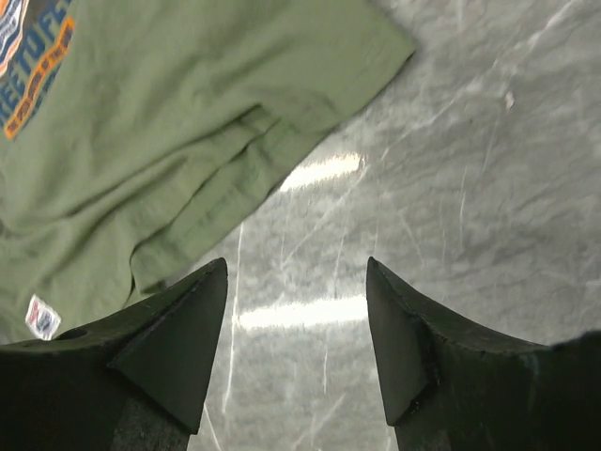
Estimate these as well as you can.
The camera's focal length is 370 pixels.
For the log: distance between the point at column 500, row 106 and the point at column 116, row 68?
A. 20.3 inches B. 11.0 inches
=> B
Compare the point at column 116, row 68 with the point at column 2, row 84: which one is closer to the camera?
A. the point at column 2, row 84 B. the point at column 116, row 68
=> B
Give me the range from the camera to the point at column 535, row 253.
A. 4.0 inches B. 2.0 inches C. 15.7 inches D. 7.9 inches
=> D
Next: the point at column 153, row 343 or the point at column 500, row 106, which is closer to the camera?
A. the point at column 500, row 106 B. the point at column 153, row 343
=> B
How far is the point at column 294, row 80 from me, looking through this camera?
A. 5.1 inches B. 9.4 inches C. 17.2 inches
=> B
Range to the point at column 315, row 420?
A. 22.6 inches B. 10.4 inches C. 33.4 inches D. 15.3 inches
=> B
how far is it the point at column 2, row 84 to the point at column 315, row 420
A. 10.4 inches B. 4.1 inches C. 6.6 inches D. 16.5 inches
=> D
